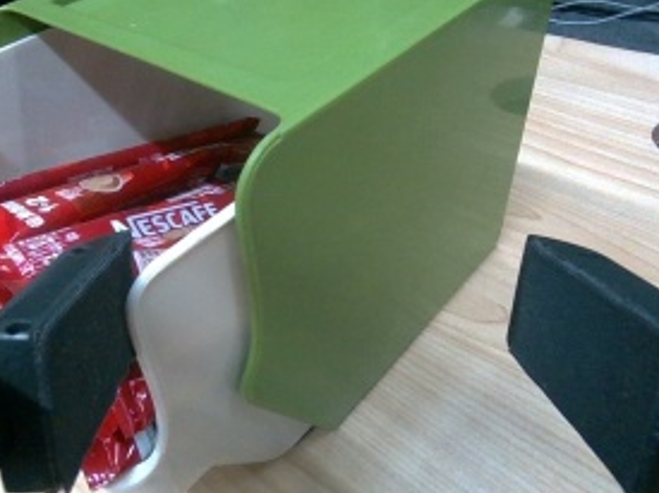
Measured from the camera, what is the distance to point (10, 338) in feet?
0.188

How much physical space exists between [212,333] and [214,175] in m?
0.117

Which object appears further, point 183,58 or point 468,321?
point 468,321

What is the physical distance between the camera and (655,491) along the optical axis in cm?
7.4

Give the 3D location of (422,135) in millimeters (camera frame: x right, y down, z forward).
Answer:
(24, -29, 141)

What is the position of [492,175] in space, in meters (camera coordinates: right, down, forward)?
(0.059, -0.026, 0.198)

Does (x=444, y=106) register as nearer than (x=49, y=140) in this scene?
Yes

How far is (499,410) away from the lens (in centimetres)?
19.3

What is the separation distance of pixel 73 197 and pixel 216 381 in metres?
0.100

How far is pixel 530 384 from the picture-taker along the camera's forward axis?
200mm

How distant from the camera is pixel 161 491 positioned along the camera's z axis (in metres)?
0.119

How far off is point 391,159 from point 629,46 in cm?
178.0

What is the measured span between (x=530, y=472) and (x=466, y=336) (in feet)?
0.180

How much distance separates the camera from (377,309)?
0.168 meters

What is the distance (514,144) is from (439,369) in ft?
0.293

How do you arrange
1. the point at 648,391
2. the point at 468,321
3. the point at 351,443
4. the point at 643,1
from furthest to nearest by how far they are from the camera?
the point at 643,1
the point at 468,321
the point at 351,443
the point at 648,391

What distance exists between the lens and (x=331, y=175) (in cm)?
11.5

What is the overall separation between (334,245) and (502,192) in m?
0.113

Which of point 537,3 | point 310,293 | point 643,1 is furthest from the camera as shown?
point 643,1

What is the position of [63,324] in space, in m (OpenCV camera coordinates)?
(-0.034, 0.010, 0.063)

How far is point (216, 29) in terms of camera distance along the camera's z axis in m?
0.142

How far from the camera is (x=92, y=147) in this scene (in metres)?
0.200

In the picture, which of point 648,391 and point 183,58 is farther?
point 183,58
